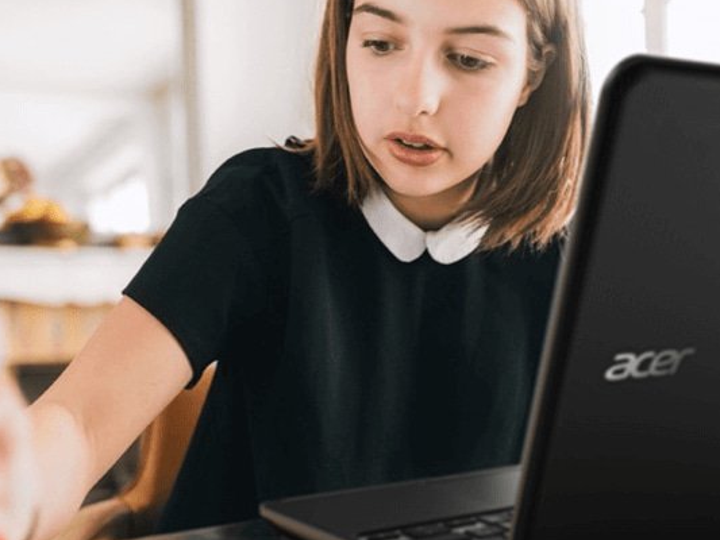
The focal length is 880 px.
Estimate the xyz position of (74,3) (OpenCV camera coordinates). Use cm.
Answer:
(-97, -91, 300)

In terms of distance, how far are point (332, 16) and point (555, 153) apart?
30 centimetres

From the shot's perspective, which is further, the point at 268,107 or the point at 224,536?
the point at 268,107

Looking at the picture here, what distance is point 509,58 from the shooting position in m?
0.94

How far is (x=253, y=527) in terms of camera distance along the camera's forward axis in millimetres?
556

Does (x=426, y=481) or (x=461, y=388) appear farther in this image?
(x=461, y=388)

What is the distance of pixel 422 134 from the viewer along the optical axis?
36.5 inches

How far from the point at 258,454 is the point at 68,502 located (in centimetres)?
37

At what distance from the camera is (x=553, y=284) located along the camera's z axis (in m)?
0.97

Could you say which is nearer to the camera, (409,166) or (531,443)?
(531,443)

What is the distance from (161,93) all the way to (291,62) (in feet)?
1.58

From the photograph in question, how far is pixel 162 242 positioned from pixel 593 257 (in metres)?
0.58

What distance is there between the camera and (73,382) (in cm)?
67

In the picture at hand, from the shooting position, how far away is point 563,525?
328mm

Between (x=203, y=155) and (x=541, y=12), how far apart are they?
94.4 inches

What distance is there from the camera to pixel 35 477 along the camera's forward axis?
0.33 metres

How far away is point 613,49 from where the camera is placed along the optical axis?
7.32 ft

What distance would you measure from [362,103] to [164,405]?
38 centimetres

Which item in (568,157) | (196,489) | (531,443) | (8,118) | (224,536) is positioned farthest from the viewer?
(8,118)

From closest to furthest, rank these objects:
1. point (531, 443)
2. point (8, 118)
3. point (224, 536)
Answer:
point (531, 443) → point (224, 536) → point (8, 118)

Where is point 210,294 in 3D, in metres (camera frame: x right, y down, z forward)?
(-0.13, 0.02, 0.77)

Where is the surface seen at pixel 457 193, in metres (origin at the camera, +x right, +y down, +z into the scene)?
(0.11, -0.09, 1.00)

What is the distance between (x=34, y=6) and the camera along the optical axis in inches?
115
